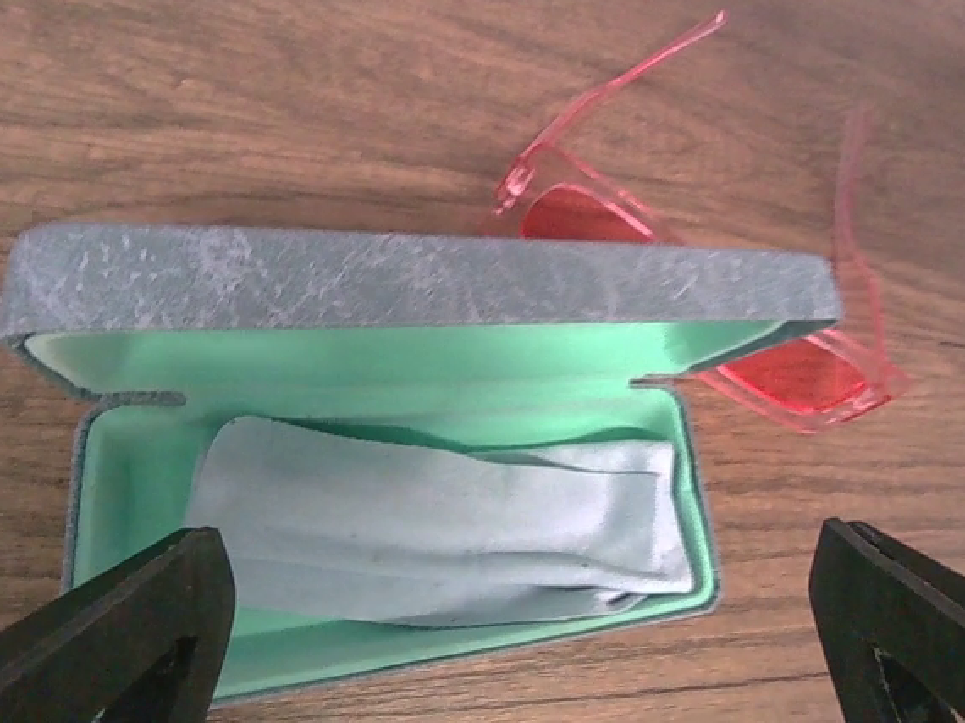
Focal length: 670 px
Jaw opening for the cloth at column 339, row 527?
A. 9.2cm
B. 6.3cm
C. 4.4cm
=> C.
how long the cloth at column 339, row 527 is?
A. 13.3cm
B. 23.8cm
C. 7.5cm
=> A.
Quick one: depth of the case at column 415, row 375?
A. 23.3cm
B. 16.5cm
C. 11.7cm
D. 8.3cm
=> B.
